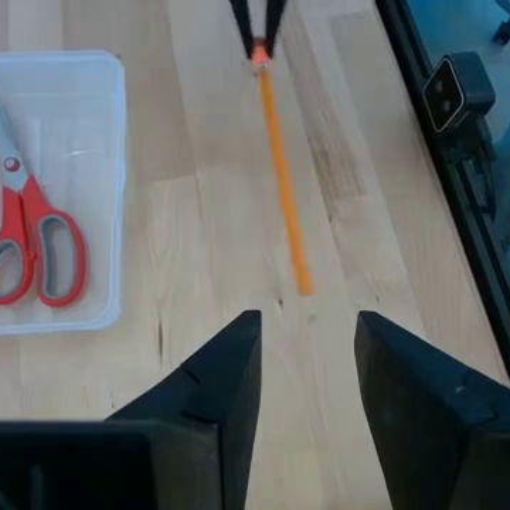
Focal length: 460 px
**To back off from the scissors seen at (30, 217), should the gripper head right or left in the camera's view?**
Right

**When laying out callouts, which side of the scissors seen at (30, 217), right or left, is nearer the gripper?**
Right

